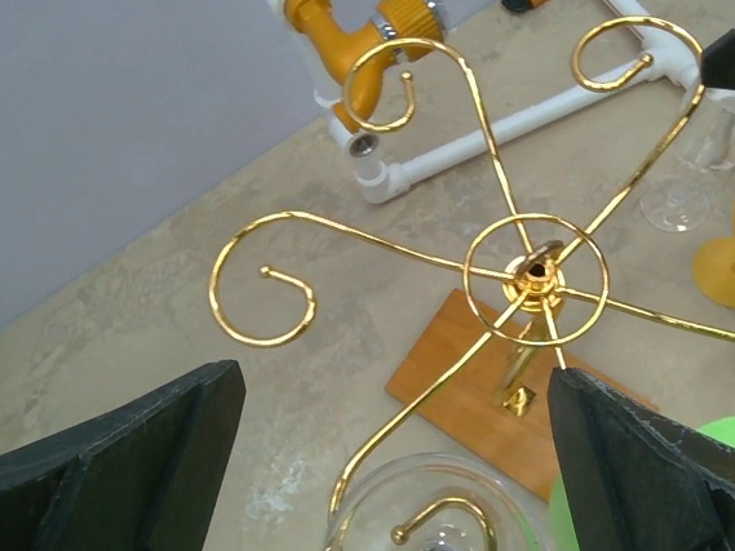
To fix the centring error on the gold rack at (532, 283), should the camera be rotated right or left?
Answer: Right.
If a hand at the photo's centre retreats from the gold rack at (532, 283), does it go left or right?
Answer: Left.
